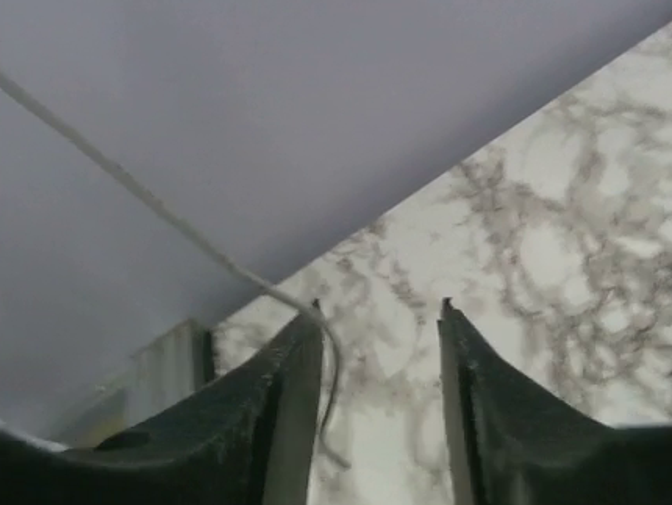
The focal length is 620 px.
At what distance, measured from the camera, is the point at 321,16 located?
60.9 cm

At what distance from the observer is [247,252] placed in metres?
0.74

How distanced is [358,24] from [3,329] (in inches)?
20.61

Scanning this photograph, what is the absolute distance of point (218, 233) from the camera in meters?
0.72

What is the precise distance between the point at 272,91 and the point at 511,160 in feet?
0.86

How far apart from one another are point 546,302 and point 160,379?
0.46 m

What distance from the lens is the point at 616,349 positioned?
1.432 feet

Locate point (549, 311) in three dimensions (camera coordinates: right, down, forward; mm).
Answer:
(176, 49, 491)

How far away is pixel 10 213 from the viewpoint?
0.66 m

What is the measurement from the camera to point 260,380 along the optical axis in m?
0.10

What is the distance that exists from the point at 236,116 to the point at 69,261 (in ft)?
0.82

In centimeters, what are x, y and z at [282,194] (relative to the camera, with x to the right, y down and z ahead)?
(-6.0, -6.6, 71.0)

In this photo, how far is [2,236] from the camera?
0.68 m

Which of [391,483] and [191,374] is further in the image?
[191,374]

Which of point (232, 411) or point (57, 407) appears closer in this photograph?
point (232, 411)

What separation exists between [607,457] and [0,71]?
0.66 metres

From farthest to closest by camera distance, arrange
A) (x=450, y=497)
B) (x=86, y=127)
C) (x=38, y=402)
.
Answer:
(x=38, y=402), (x=86, y=127), (x=450, y=497)

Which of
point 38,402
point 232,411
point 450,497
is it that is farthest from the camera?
point 38,402

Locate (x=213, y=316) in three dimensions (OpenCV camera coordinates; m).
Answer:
(-0.151, 0.080, 0.789)

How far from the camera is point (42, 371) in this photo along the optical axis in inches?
30.78

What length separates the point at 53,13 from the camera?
56.7 cm

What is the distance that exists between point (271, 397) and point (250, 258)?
0.66 meters

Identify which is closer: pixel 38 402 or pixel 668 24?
pixel 668 24
